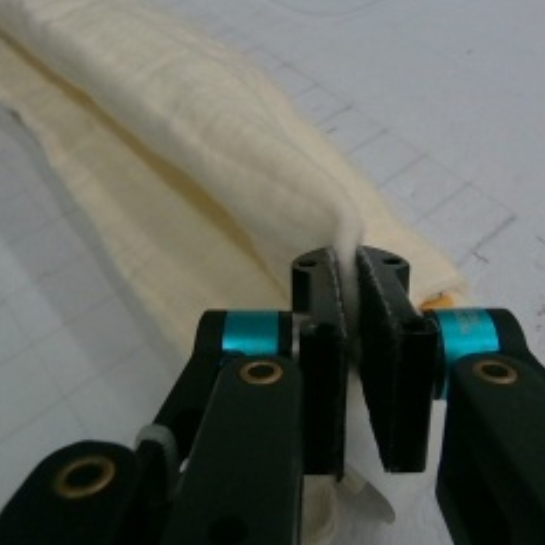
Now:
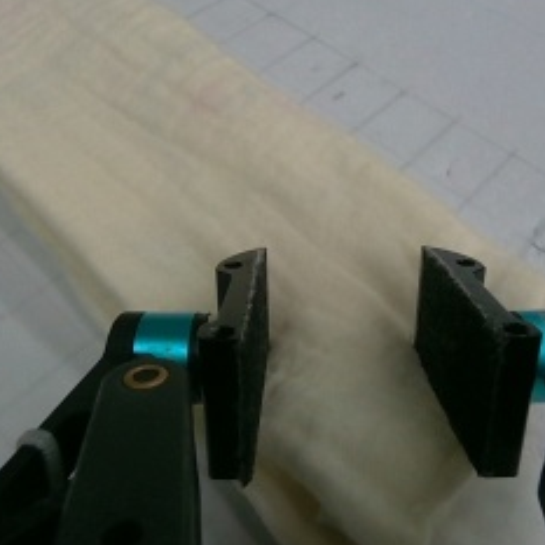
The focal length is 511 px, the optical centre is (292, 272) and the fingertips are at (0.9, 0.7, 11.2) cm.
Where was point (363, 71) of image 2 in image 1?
[355, 112]
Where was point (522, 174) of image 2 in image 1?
[474, 199]
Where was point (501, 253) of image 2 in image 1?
[444, 258]
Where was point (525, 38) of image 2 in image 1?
[496, 94]
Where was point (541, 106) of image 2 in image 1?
[500, 148]
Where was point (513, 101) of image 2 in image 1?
[477, 143]
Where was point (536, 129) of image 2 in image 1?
[492, 165]
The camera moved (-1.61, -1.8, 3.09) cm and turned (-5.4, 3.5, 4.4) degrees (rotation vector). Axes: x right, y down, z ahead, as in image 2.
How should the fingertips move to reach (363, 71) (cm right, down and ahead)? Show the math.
Match in image 1: (355, 112)
Lens distortion: small
Without the rotation = (355, 112) rotated by (5.4, -3.5, -4.4) degrees = (310, 55)
Parallax in x = 310 - 363 = -53 px
Pixels from centre = 310 - 292 = 18 px
Depth = (focal length × move right - pixels from centre × move ahead) / parallax = (511 × (-1.61) - 18 × 3.09) / (-53) = (-822.71 - 55.62) / (-53) = -878.33 / (-53) = 16.6 cm
Right of the camera = (x - centre x) × depth / focal length = (363 - 292) × 16.6 / 511 = 2.3 cm
Down from the camera = (y - centre y) × depth / focal length = (71 - 272) × 16.6 / 511 = -6.5 cm
Offset = (right, down, depth) - fingertips = (2.3, -6.5, 16.6) - (0.9, 0.7, 11.2) = (1.4, -7.2, 5.4) cm
Between the fingers? no
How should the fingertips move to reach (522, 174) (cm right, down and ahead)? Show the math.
Match in image 1: (474, 199)
Lens distortion: small
Without the rotation = (474, 199) rotated by (5.4, -3.5, -4.4) degrees = (435, 138)
Parallax in x = 435 - 522 = -87 px
Pixels from centre = 435 - 292 = 143 px
Depth = (focal length × move right - pixels from centre × move ahead) / parallax = (511 × (-1.61) - 143 × 3.09) / (-87) = (-822.71 - 441.87) / (-87) = -1264.58 / (-87) = 14.5 cm
Right of the camera = (x - centre x) × depth / focal length = (522 - 292) × 14.5 / 511 = 6.5 cm
Down from the camera = (y - centre y) × depth / focal length = (174 - 272) × 14.5 / 511 = -2.8 cm
Offset = (right, down, depth) - fingertips = (6.5, -2.8, 14.5) - (0.9, 0.7, 11.2) = (5.6, -3.5, 3.3) cm
Between the fingers? no
